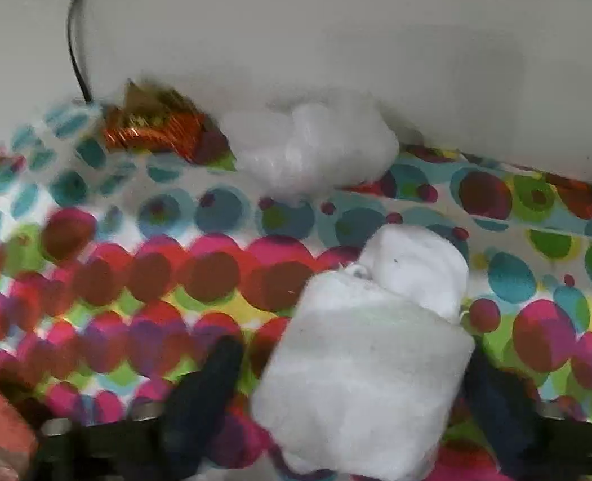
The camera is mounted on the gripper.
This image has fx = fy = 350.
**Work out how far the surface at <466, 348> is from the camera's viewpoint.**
approximately 8.2 centimetres

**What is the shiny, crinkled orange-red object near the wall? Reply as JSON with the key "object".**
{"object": "wrapper"}

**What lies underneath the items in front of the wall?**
A surface covered in multicoloured polka dots lies underneath them.

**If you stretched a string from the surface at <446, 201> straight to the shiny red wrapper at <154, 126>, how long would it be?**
approximately 16.5 centimetres

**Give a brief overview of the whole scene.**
A folded white cloth bundle sits between dark, blurry gripper fingers above a brightly coloured polka-dot surface. Behind it, near a pale wall, are a crumpled white wad and a shiny orange-red wrapper. A thin black cord hangs at the upper left.

